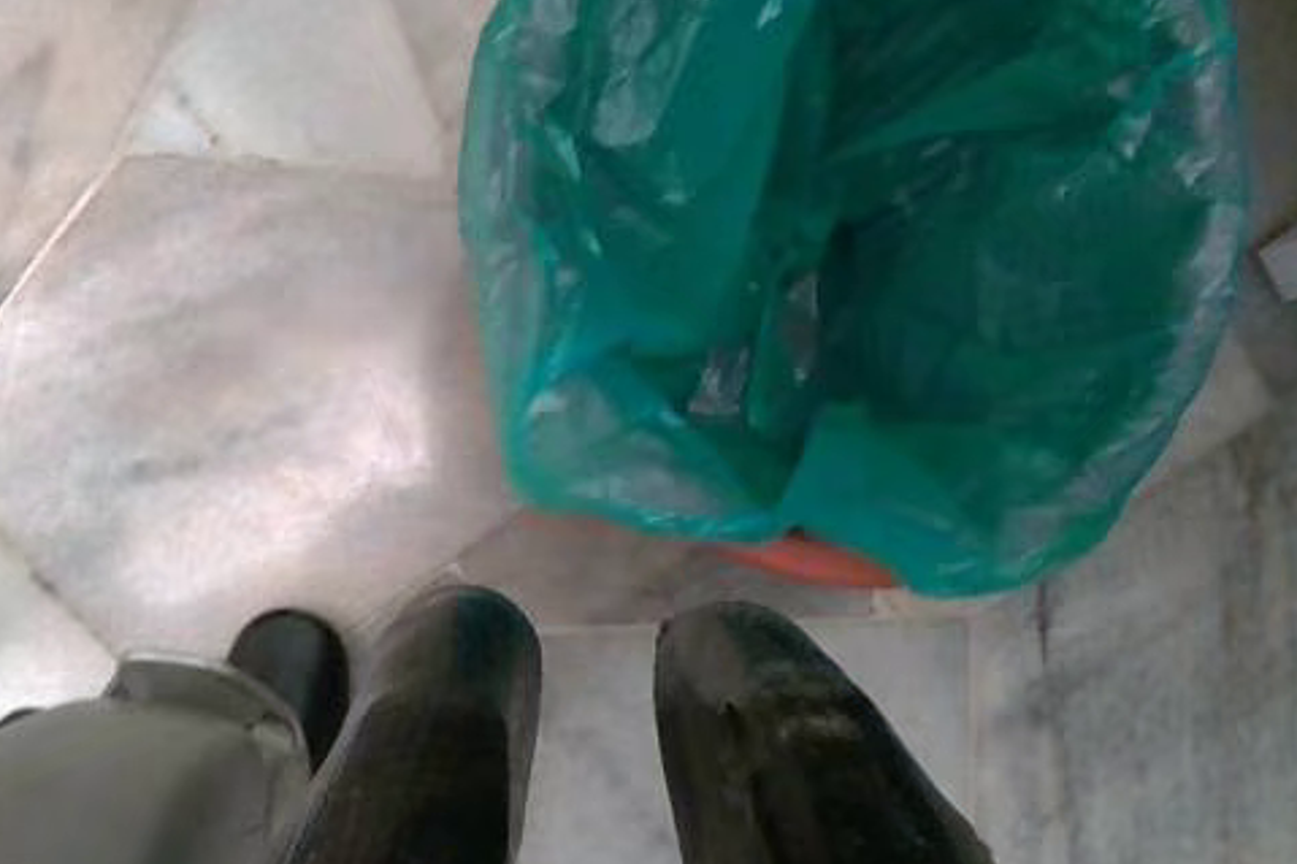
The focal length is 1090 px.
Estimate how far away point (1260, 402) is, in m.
0.678
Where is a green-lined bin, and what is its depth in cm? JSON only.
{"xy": [870, 234], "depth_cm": 53.2}
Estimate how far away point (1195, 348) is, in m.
0.366
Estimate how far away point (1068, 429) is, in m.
0.386
